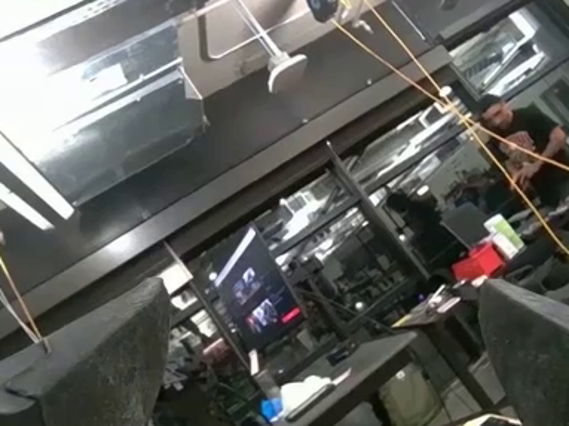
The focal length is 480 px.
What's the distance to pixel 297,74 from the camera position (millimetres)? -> 2832
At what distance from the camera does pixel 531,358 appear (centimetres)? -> 8.7
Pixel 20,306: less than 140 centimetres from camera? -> No
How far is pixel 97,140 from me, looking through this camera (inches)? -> 122.0
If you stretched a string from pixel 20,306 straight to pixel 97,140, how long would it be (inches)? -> 51.2
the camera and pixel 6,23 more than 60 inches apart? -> Yes
